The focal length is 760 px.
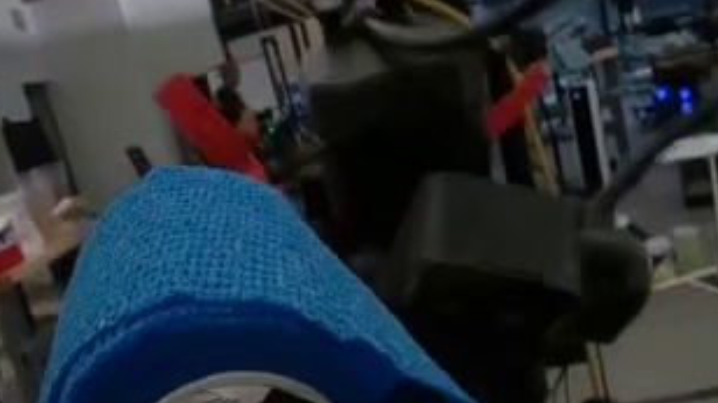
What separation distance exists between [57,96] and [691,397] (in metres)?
4.742

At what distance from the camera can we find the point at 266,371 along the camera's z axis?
3.59 inches

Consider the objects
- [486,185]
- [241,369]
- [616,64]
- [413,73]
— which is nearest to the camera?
[241,369]

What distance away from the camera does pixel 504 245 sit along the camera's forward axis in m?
0.210

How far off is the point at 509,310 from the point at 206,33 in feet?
19.522

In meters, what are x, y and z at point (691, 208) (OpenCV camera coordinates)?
(1.838, 0.055, 4.548)

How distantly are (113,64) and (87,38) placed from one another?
0.882 ft

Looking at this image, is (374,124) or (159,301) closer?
(159,301)

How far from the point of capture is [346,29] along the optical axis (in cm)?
30.2

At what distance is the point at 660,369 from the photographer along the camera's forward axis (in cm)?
304.1

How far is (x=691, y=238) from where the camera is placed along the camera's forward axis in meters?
3.985

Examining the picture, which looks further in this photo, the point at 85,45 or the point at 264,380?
the point at 85,45

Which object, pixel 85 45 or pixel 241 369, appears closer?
pixel 241 369

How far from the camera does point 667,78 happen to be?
518.9 centimetres

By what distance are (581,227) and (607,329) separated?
0.100 ft

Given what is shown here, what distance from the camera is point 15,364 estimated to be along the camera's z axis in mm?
2885

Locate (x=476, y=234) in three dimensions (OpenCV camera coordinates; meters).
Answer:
(0.031, 0.009, 0.210)

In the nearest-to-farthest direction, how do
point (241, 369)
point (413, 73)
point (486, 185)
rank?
1. point (241, 369)
2. point (486, 185)
3. point (413, 73)

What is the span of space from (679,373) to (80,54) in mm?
4633

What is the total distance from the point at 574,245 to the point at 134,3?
19.666 feet

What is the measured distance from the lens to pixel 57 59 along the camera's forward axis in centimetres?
561.6

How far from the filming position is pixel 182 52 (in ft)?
19.162

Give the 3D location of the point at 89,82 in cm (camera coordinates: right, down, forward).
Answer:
(-207.9, -91.8, 568.2)
